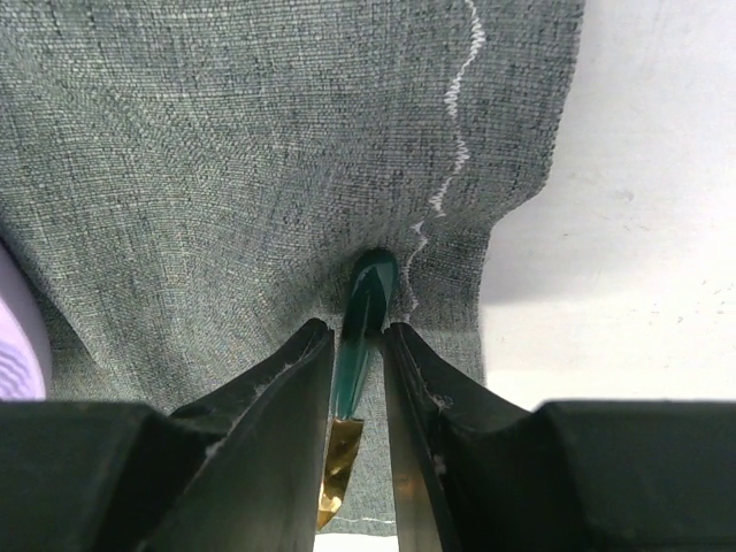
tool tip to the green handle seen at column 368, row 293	19 millimetres.
